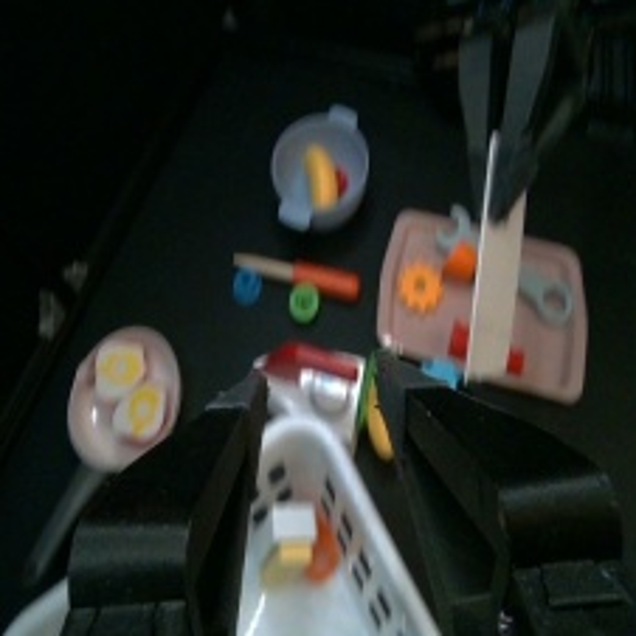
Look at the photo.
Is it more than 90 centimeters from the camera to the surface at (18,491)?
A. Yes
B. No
B
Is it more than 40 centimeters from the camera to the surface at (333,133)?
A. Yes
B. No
A
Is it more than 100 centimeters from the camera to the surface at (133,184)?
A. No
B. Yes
A
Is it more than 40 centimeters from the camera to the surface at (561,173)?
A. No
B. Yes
B
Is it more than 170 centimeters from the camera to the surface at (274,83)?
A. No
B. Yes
A
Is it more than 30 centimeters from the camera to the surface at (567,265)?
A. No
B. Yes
B
